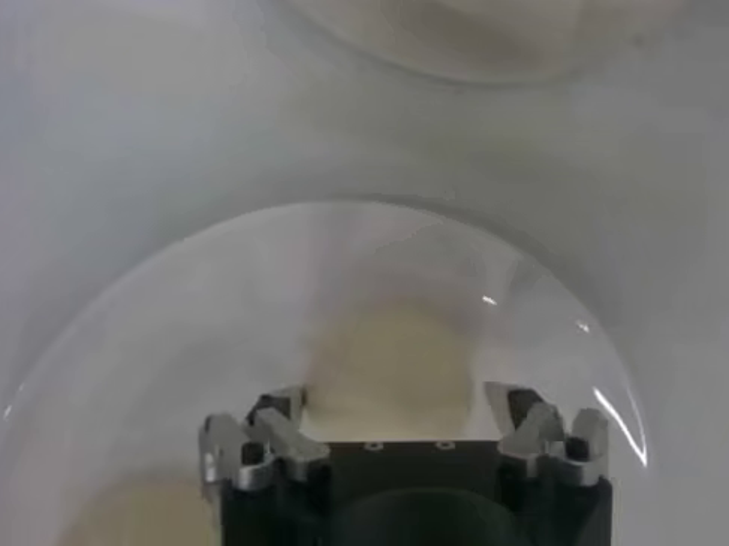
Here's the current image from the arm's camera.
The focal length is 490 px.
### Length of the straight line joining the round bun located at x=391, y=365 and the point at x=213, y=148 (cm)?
13.2 cm

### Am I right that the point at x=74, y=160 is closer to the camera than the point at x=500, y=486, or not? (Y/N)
N

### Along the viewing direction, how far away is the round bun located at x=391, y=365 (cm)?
23.7 cm

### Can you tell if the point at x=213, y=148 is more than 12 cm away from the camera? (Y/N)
Y

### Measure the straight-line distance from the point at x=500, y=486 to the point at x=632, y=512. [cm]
16.0 cm

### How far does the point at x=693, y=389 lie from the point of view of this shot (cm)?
27.3 cm

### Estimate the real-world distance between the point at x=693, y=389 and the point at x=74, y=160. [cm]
34.2 cm

